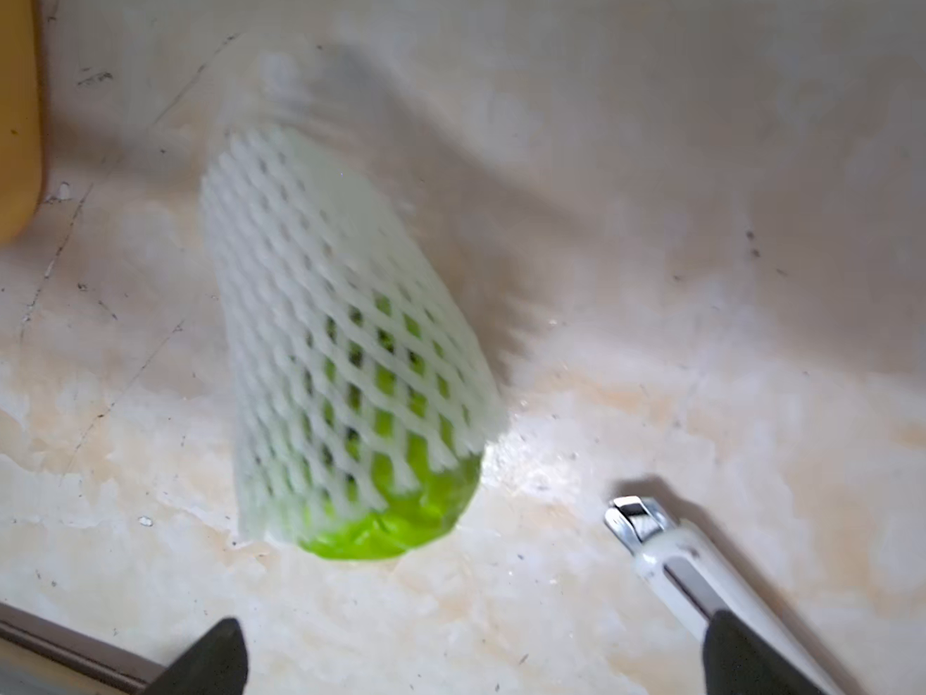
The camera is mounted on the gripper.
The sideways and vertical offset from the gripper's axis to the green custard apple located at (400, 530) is 1.8 cm left and 0.1 cm up.
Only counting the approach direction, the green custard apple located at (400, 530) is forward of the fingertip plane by 3.1 cm.
